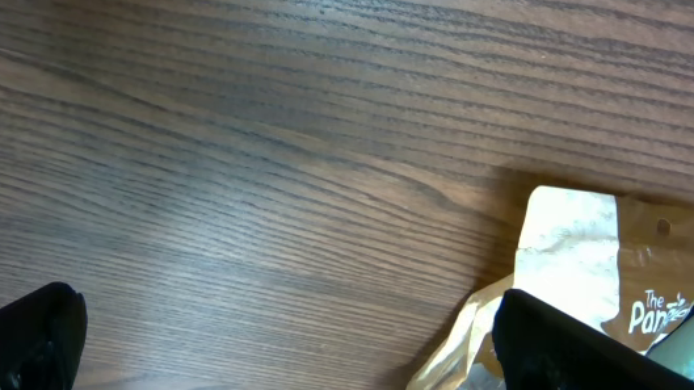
What is the depth gap between the gripper fingertips and the brown packet at pixel [609, 255], along the approach direction only?
Answer: Looking down the gripper's axis, the fingertips are behind the brown packet at pixel [609, 255] by 7.4 centimetres.
lateral delta fingertips to the brown packet at pixel [609, 255]
Answer: The left-right offset of the brown packet at pixel [609, 255] with respect to the end effector is 13.9 centimetres to the right.
